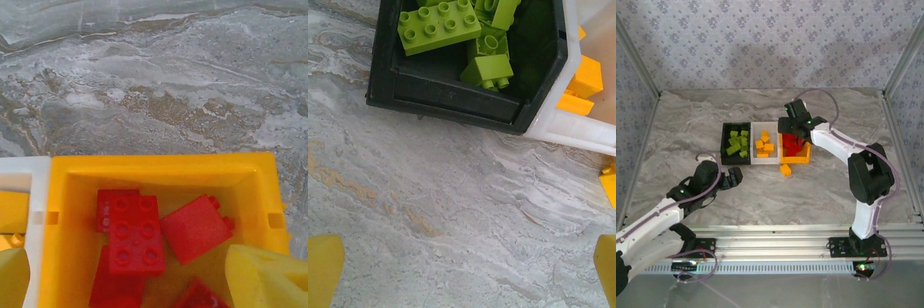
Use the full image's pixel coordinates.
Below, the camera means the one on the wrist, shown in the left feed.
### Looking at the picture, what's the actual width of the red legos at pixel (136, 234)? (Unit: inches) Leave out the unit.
1.2

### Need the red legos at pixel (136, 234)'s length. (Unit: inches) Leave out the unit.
1.9

